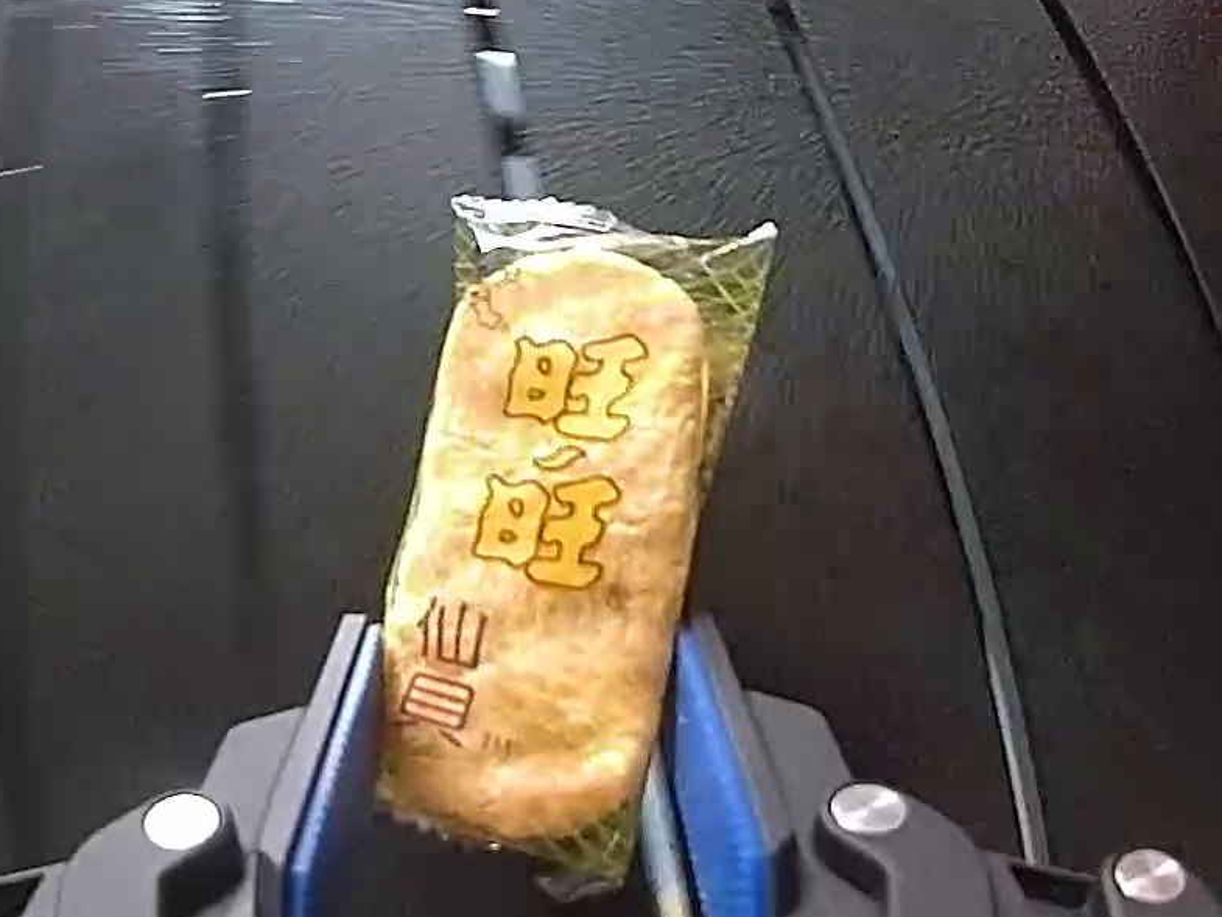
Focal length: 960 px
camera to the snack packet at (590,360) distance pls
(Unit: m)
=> It's about 0.123 metres away.
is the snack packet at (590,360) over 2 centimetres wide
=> yes
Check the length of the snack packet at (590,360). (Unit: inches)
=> My estimate is 3.3 inches.
